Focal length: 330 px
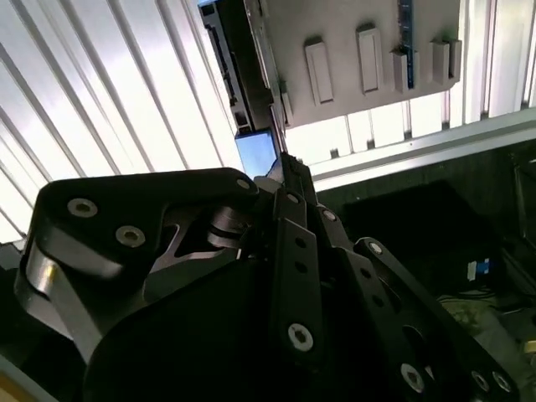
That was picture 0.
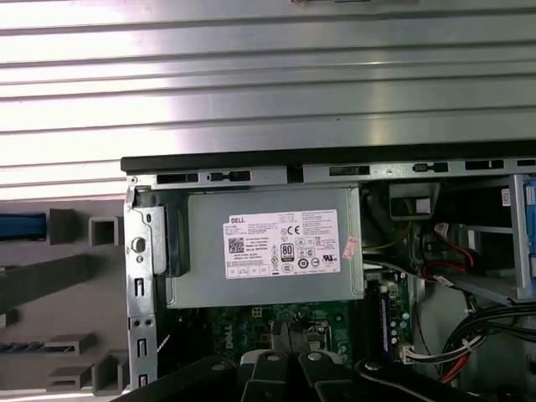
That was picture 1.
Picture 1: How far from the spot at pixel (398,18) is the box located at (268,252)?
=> 34.0 cm
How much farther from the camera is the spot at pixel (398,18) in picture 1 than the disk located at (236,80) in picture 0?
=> 21.8 cm
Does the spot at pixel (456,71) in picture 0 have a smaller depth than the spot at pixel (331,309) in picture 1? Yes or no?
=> yes
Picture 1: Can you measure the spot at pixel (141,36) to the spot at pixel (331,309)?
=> 37.8 cm
